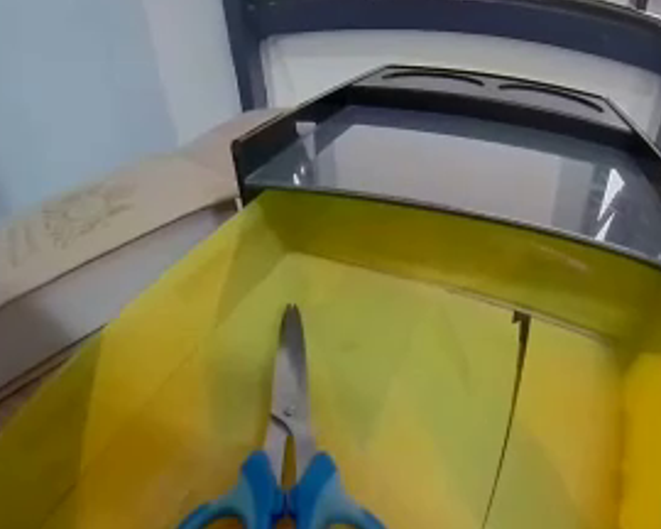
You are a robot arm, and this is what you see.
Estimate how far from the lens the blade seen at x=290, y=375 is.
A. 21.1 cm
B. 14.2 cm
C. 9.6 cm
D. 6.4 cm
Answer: B. 14.2 cm
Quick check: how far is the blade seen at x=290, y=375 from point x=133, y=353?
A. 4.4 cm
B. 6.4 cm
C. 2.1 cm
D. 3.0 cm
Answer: B. 6.4 cm
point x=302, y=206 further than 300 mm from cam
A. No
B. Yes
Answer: A. No
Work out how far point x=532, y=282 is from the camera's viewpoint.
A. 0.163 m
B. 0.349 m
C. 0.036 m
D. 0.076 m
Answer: A. 0.163 m
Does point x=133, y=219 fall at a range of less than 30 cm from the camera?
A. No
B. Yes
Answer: B. Yes
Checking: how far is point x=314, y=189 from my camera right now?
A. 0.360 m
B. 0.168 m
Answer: B. 0.168 m
